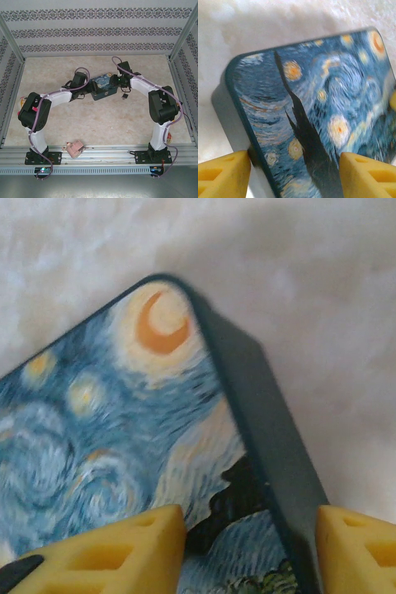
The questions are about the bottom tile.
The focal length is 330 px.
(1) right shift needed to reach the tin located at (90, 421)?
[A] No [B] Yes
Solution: [A]
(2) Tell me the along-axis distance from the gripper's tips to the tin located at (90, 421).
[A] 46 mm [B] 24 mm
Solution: [B]
